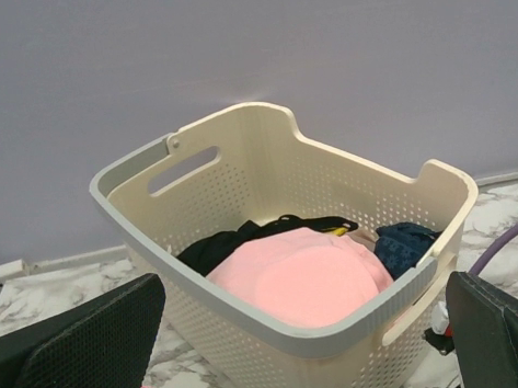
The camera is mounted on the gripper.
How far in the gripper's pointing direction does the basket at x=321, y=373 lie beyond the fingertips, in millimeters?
69 mm.
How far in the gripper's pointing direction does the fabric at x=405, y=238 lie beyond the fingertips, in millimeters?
241 mm.
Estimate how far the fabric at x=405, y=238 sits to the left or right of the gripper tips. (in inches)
4 in to the right.
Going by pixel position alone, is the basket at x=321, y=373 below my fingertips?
Yes.
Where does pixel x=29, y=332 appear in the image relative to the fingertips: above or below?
Below.
